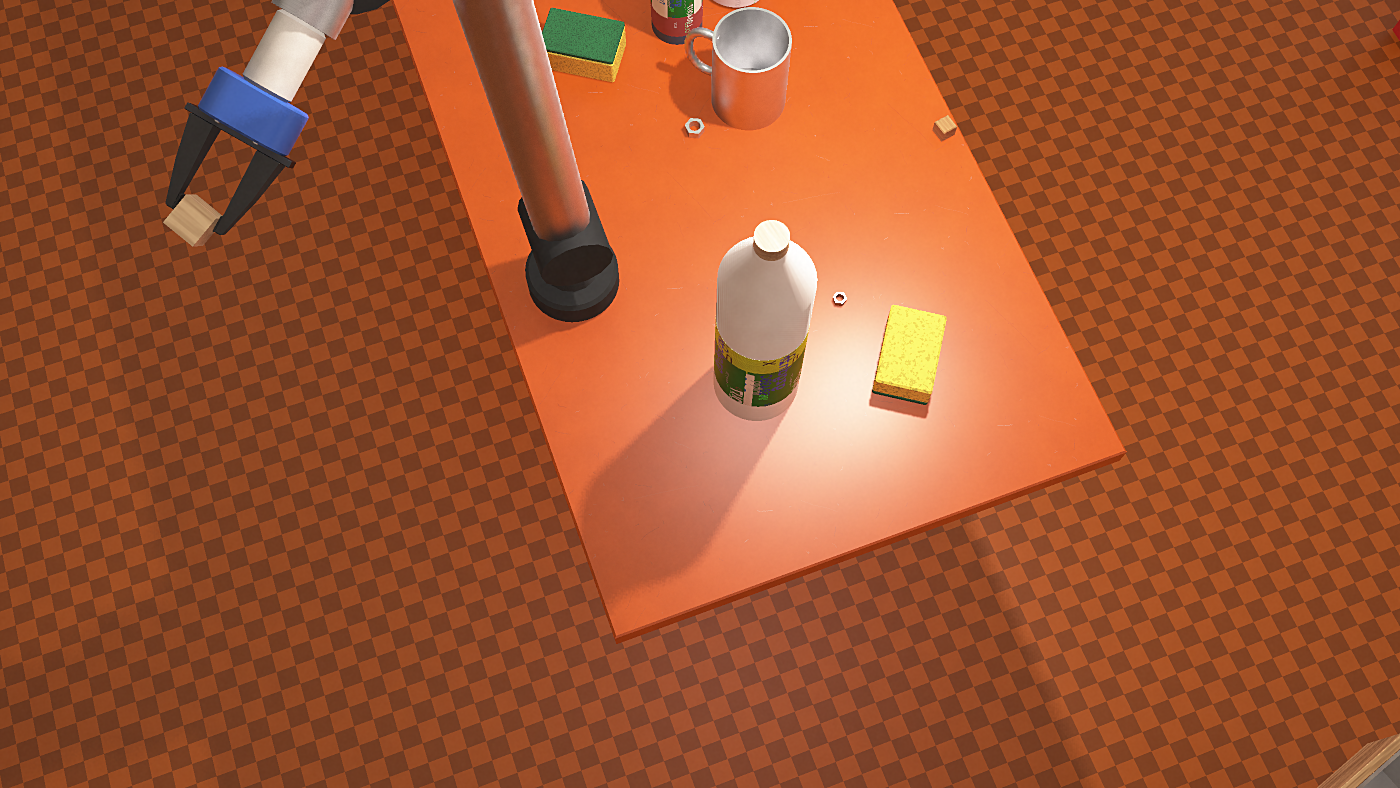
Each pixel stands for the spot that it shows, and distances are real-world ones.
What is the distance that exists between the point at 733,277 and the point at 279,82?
0.40 meters

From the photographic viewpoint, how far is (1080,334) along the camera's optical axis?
2.33 meters

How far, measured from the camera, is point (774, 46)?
150.6cm

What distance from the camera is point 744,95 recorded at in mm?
1472

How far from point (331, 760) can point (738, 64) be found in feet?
3.96

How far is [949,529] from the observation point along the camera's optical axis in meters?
2.19

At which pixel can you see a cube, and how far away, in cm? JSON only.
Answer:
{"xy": [944, 128], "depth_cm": 151.4}

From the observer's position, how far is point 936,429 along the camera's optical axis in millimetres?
1400

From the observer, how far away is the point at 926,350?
1.40 meters

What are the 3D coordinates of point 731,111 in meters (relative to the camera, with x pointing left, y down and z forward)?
(-0.035, -0.311, 1.508)

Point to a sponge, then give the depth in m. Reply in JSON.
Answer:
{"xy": [584, 44], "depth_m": 1.527}

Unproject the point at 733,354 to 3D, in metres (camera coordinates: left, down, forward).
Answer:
(-0.031, -0.037, 1.270)

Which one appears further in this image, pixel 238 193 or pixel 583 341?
pixel 583 341

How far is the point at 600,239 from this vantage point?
132.8cm

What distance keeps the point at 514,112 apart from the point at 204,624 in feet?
4.37

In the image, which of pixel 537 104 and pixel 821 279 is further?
pixel 821 279

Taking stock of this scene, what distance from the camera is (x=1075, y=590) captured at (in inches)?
84.94

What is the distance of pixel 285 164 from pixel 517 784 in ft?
3.94

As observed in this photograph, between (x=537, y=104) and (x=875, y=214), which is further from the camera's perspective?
(x=875, y=214)
